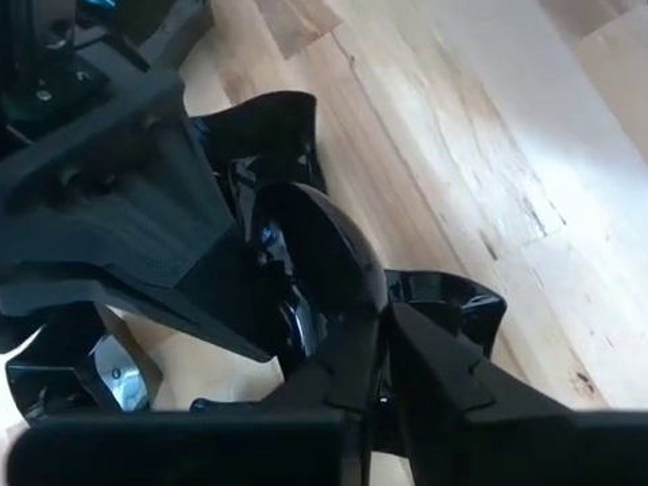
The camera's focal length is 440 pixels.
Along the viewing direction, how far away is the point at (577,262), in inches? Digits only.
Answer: 8.2
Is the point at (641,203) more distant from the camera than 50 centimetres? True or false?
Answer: false
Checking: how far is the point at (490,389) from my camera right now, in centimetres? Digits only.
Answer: 6.3
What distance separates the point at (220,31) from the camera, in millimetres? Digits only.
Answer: 294
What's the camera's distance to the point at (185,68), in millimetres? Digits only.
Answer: 301
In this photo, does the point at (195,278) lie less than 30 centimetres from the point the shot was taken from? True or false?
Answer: true
